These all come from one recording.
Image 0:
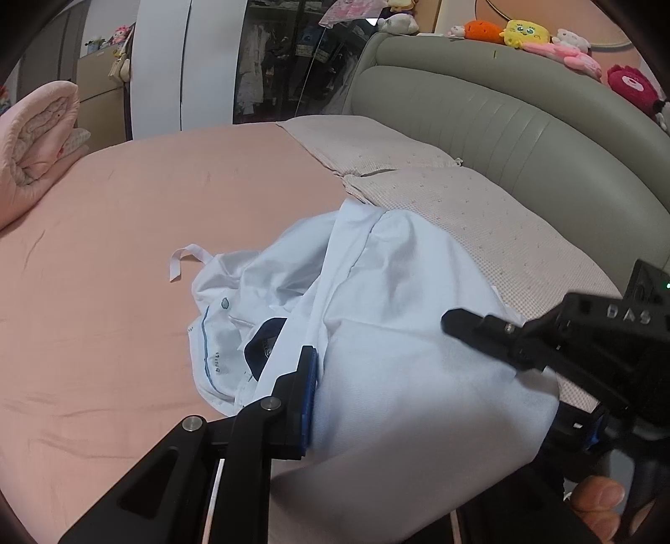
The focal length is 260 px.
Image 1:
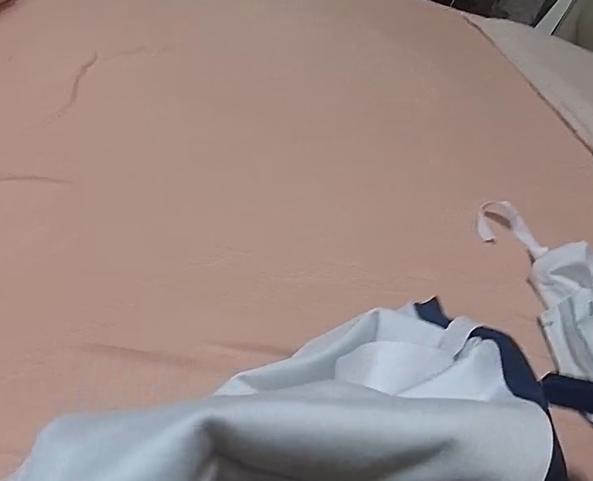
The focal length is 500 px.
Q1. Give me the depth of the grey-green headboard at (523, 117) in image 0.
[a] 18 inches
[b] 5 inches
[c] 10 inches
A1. [a] 18 inches

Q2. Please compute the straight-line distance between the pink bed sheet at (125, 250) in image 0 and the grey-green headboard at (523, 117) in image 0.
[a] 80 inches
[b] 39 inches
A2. [b] 39 inches

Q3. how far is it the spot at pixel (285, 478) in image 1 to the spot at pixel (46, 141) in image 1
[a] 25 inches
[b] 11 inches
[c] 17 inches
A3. [c] 17 inches

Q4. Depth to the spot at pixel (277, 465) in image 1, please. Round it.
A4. 3 inches

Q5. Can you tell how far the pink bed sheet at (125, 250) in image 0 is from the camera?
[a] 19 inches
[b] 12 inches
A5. [b] 12 inches

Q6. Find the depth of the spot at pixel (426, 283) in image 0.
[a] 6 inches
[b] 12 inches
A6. [a] 6 inches

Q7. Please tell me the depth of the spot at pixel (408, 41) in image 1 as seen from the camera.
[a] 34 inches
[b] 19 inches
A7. [a] 34 inches

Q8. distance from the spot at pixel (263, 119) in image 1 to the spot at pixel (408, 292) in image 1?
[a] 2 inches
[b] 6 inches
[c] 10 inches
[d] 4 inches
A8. [c] 10 inches

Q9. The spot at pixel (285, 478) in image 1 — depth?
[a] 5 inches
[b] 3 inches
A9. [b] 3 inches

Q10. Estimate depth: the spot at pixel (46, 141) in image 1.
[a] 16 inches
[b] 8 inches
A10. [a] 16 inches

